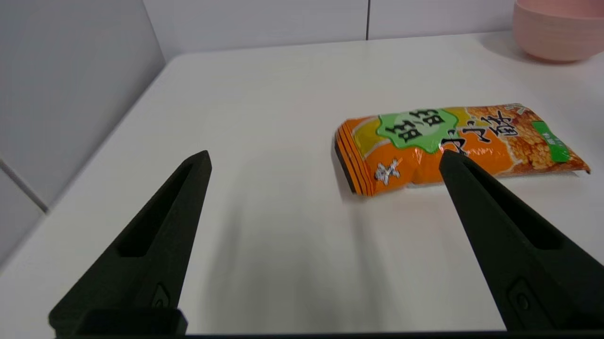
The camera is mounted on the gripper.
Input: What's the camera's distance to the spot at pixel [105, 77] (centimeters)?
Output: 41 centimeters.
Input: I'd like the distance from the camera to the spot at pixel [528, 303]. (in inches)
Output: 3 inches.
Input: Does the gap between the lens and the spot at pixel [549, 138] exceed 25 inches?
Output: No.
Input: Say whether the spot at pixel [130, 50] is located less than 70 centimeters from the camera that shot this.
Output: Yes.
